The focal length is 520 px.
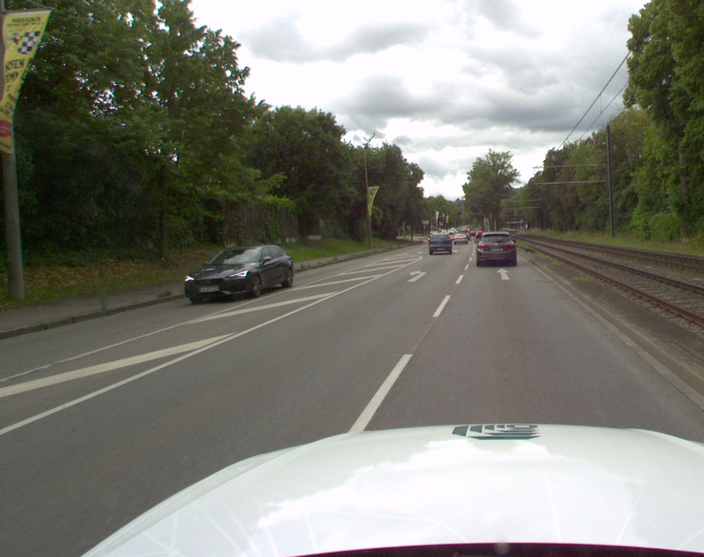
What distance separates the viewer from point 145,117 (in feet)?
60.5

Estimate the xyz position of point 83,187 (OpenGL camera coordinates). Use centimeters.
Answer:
(-838, 308, -1980)

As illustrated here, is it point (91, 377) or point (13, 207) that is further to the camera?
point (13, 207)

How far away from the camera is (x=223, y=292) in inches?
618

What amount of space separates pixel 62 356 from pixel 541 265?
15461mm

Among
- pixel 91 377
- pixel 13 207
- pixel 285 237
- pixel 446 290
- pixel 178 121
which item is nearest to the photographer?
pixel 91 377

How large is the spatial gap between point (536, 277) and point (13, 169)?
14.4 m

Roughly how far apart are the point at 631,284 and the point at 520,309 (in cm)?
658

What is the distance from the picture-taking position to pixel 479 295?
12069 millimetres

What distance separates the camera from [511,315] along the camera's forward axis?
29.3ft

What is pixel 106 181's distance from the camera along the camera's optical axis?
21.0 meters

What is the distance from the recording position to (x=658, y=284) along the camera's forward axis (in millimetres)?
13104

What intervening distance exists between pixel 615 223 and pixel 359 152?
35.9 meters

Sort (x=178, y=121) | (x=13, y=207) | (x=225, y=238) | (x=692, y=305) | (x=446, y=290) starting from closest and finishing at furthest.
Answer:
(x=692, y=305) < (x=446, y=290) < (x=13, y=207) < (x=178, y=121) < (x=225, y=238)

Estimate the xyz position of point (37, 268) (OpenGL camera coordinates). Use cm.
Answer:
(-949, 48, -1977)

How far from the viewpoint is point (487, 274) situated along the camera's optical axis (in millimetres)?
17929

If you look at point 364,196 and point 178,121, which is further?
point 364,196

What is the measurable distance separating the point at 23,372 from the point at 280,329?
10.5 ft

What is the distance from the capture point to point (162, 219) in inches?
1005

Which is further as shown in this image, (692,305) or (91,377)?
(692,305)

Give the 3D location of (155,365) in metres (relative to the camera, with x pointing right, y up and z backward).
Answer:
(-2.29, -1.03, -7.52)

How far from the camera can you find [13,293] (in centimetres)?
1595

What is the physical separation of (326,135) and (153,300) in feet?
109
